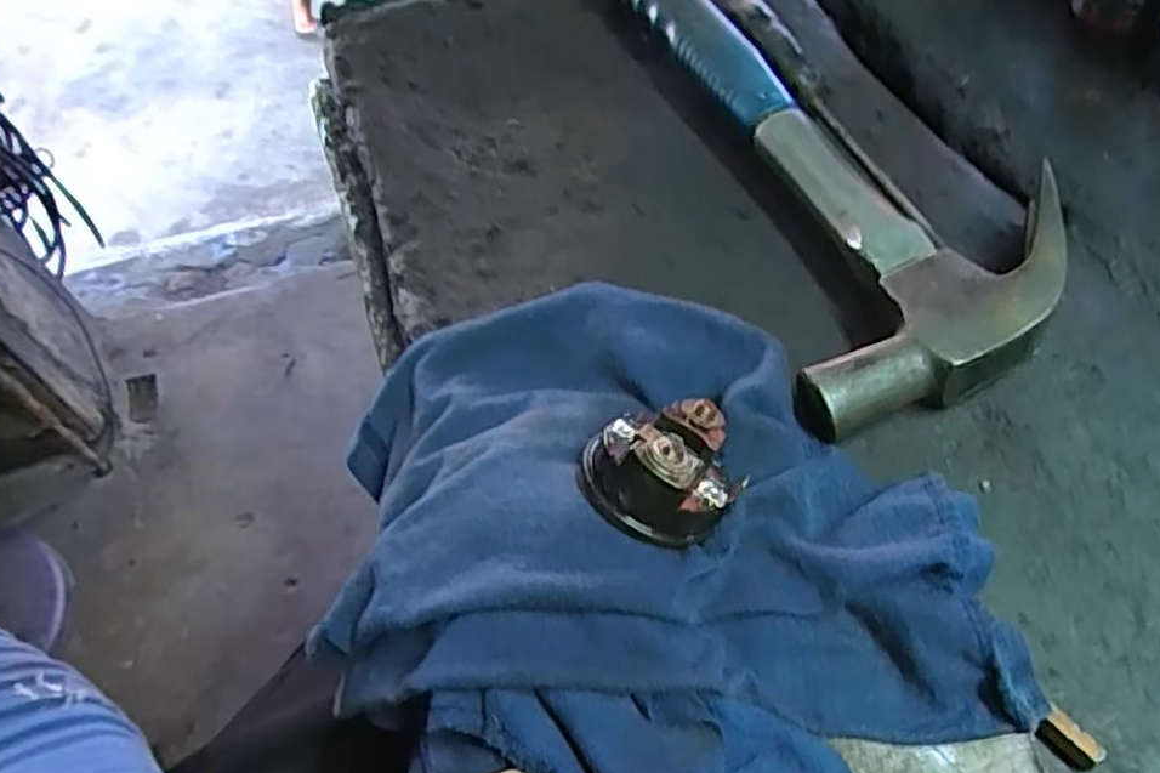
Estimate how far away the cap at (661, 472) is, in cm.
24.6
